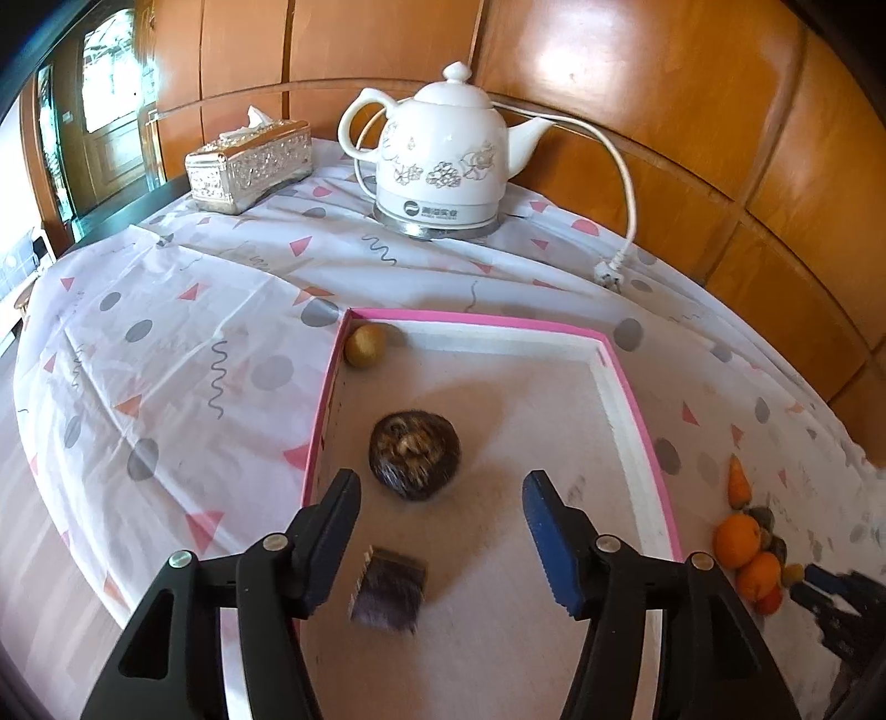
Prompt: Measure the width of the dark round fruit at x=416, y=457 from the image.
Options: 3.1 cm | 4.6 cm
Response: 4.6 cm

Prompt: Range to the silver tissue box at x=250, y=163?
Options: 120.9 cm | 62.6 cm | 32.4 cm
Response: 32.4 cm

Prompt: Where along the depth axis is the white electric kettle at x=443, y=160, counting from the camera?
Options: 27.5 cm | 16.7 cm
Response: 27.5 cm

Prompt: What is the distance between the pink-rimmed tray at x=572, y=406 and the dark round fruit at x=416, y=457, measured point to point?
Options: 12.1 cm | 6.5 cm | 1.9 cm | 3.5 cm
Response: 12.1 cm

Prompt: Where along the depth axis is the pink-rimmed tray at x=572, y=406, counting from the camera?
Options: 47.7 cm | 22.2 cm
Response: 22.2 cm

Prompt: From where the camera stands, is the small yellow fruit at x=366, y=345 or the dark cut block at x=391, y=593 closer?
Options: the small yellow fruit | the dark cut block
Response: the dark cut block

